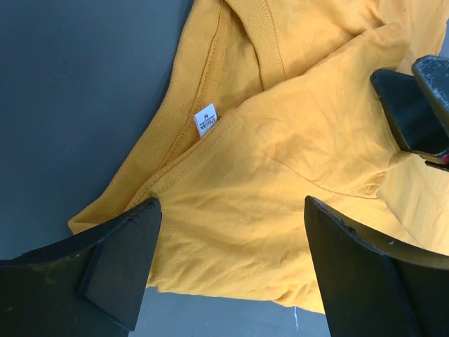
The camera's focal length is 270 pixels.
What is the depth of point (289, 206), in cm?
20.7
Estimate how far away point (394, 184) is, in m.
0.312
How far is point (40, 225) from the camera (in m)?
0.124
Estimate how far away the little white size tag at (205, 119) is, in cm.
15.6
